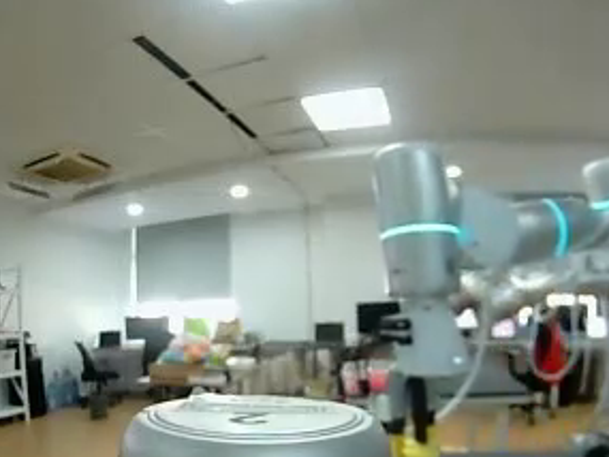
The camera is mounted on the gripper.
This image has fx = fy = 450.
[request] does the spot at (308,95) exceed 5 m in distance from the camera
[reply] No.
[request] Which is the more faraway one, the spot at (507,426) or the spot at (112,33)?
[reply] The spot at (112,33).
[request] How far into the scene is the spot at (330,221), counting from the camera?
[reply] 5.43 m.
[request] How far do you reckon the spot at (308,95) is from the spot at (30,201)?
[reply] 3.64 m.
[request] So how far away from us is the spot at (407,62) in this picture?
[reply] 2.83 m.
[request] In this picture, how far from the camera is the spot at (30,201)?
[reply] 4.76 m.
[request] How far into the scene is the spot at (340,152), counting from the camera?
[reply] 4.18 m.
